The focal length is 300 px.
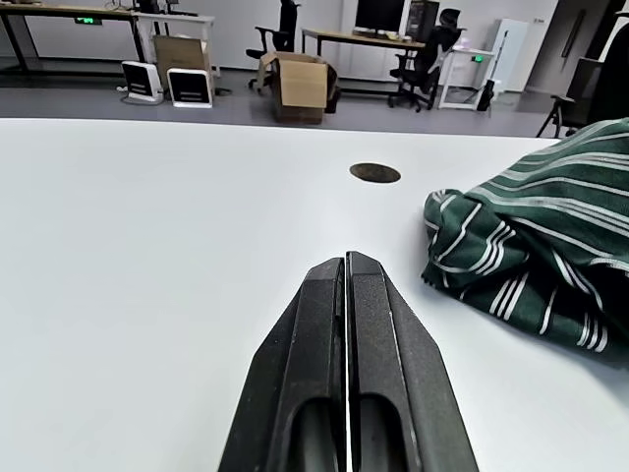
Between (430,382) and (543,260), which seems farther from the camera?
(543,260)

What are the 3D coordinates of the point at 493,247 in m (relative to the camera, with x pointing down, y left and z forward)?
(-0.004, -0.122, 0.209)

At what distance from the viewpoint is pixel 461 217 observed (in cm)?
22.1

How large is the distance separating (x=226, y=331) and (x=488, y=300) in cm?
18.4

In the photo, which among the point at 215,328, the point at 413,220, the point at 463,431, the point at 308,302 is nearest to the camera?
the point at 463,431

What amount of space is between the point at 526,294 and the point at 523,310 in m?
0.012

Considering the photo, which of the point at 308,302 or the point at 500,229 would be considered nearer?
the point at 308,302

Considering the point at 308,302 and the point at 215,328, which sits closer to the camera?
the point at 308,302

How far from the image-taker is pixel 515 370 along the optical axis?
0.186m

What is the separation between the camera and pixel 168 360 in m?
0.173

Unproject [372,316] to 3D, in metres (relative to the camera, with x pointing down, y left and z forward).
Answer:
(0.014, -0.012, 0.066)

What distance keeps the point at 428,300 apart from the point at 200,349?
16.1cm

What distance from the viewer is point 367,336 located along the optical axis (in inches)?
2.43

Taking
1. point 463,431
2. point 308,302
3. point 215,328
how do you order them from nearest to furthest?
point 463,431
point 308,302
point 215,328

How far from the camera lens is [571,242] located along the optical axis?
192mm

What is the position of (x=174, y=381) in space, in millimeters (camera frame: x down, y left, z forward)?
(71, 81, 165)

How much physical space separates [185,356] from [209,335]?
1.8cm

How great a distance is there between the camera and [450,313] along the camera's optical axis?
215mm

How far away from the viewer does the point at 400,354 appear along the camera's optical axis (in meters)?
0.059

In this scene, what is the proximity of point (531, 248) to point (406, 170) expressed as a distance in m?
0.231

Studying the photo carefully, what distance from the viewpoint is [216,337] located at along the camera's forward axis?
0.608 feet

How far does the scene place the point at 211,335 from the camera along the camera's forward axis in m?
0.186

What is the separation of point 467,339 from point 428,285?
49 mm
